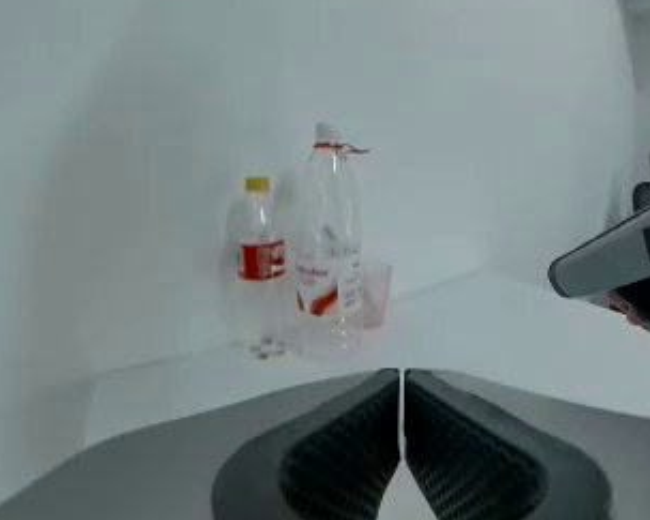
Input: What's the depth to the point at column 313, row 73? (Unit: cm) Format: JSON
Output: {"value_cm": 41.1}
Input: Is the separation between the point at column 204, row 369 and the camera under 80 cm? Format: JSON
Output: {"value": true}
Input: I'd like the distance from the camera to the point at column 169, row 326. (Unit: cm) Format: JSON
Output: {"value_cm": 43.7}
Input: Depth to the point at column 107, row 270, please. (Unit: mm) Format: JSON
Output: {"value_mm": 378}
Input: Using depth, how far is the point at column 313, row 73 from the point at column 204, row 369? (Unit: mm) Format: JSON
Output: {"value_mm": 428}
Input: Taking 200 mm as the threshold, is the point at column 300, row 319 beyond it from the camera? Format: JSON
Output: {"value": true}
